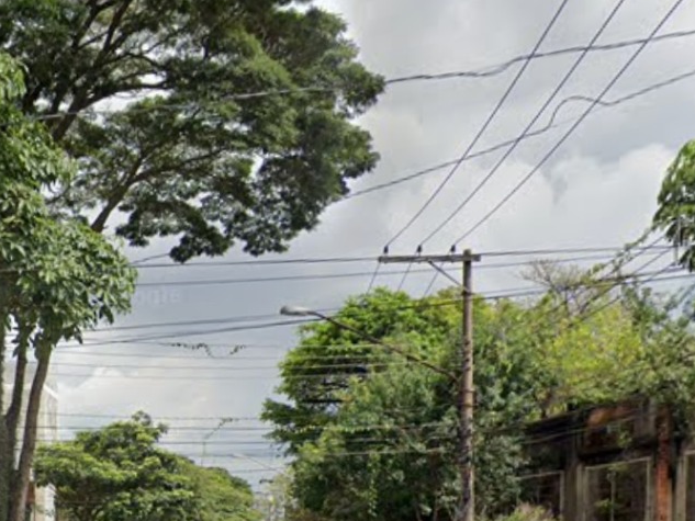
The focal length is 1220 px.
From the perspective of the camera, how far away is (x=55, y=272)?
594 inches

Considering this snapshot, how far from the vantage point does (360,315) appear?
48157 mm

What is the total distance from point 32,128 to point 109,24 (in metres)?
10.7

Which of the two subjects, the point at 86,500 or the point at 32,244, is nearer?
the point at 32,244

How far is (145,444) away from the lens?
52.3 metres

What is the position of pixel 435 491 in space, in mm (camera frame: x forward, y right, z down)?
(29588, 2112, 5601)

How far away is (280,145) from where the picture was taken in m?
23.0

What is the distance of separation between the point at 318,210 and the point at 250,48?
4.56m

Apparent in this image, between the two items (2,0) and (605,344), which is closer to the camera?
(2,0)

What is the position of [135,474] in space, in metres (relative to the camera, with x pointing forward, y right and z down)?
(51.40, -9.05, 9.16)

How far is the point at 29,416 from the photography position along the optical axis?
26.1 meters

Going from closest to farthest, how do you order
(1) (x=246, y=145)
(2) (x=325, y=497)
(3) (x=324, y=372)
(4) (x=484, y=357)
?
(1) (x=246, y=145)
(4) (x=484, y=357)
(2) (x=325, y=497)
(3) (x=324, y=372)

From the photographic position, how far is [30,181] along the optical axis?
14551 millimetres

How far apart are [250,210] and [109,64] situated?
4.68 meters

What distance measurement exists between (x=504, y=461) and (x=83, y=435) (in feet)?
95.6

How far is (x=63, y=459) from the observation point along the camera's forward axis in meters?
50.6

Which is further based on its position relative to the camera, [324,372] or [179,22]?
[324,372]

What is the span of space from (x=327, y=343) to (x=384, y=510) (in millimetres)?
15868

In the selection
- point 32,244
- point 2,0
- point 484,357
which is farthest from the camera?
point 484,357

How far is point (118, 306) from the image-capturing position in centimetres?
1557

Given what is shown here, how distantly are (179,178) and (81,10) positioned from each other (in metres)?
4.87

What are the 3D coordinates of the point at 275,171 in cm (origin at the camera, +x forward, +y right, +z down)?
(2485, -148, -182)

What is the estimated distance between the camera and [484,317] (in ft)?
120
